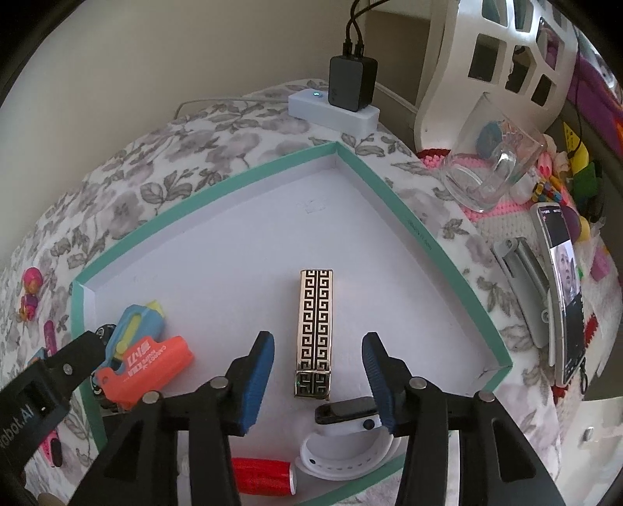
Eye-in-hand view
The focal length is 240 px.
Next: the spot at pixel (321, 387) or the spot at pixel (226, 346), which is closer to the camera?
the spot at pixel (321, 387)
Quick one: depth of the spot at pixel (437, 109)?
roughly 20.6 centimetres
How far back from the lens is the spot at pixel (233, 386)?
roughly 7.6 centimetres
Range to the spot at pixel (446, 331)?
roughly 15.1 centimetres
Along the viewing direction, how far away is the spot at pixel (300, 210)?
roughly 19.7 centimetres
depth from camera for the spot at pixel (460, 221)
roughly 19.7 centimetres
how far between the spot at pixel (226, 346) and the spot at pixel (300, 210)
roughly 12.3 centimetres
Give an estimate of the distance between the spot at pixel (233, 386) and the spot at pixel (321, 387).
roughly 6.2 centimetres
